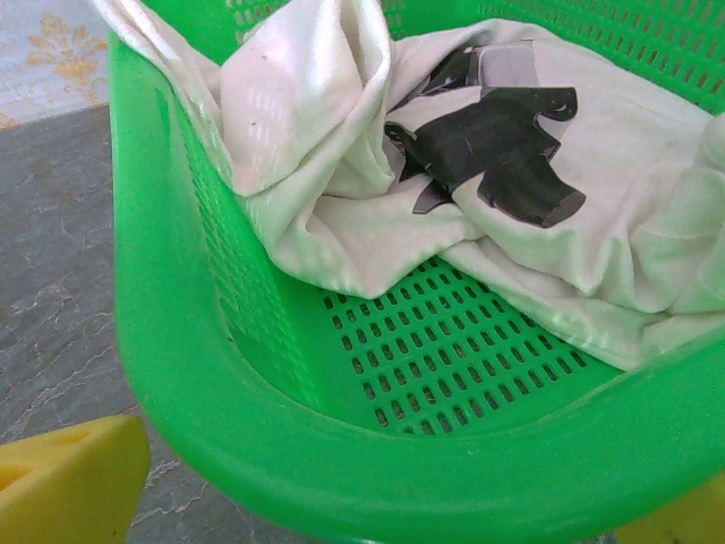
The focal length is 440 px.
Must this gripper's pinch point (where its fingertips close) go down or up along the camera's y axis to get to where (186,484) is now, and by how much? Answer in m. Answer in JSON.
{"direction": "down", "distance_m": 0.041}

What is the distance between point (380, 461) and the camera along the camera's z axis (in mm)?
67

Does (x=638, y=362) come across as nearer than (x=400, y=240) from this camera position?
Yes

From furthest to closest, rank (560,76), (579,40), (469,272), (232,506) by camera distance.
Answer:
(579,40) > (560,76) > (469,272) > (232,506)

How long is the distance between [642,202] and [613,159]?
28 millimetres

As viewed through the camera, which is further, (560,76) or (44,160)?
(44,160)

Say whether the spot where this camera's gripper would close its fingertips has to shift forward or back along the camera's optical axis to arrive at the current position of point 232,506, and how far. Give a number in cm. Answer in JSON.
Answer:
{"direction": "forward", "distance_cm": 5.5}

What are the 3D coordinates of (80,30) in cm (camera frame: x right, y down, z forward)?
(-23.0, -19.1, 35.2)

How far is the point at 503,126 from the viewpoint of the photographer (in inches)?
8.07

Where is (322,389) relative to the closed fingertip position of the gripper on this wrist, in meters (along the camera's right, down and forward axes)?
(-0.018, 0.012, 0.080)

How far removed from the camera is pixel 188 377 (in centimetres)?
8.2

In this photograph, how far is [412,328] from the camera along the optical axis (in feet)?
0.620

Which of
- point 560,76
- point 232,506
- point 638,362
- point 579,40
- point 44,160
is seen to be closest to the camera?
point 232,506

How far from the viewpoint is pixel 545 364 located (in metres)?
0.176

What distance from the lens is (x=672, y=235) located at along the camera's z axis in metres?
0.164

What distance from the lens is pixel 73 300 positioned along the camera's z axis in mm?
218

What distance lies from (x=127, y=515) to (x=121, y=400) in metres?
0.105

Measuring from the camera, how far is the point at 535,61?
0.240 meters

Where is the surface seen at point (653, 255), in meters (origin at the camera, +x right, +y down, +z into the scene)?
(0.110, -0.005, 0.169)

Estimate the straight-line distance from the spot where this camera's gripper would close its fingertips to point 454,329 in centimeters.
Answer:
10.1

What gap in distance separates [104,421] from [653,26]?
289mm

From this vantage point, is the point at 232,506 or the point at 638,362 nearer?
the point at 232,506

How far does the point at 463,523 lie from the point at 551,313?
0.446ft

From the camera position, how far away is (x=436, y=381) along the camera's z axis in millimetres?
173

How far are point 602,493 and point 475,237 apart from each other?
0.153 m

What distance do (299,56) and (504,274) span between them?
0.412ft

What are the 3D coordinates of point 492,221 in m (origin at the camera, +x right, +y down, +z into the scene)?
(0.055, -0.021, 0.195)
